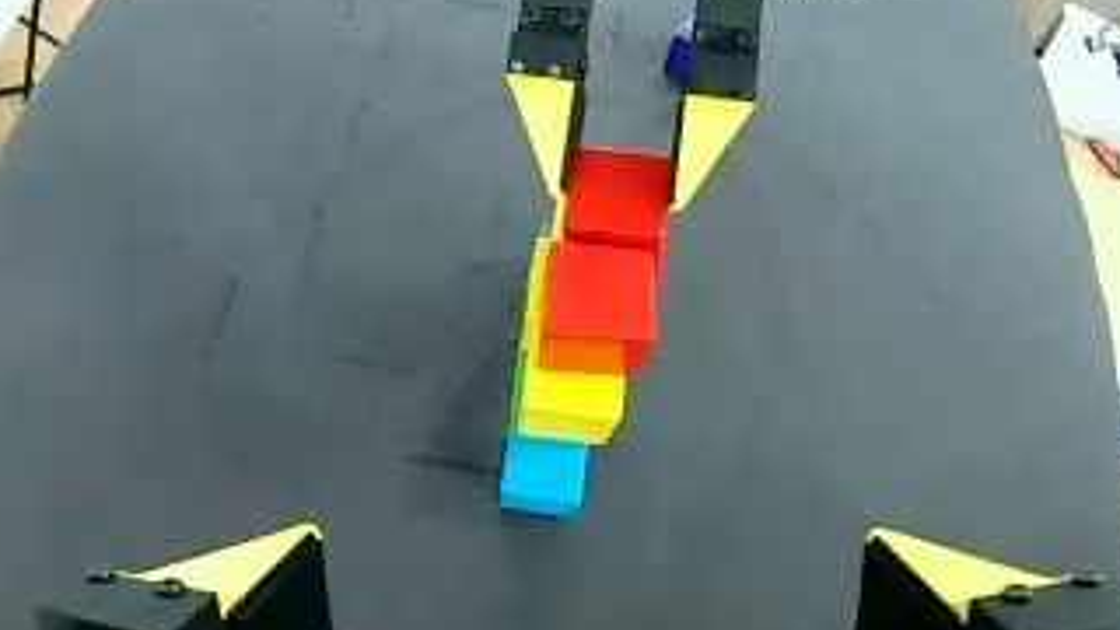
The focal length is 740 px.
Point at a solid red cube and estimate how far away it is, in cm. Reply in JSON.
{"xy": [621, 187], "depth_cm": 23.2}
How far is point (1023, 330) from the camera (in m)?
0.38
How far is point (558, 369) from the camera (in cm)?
22.4
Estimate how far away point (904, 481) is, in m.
0.32
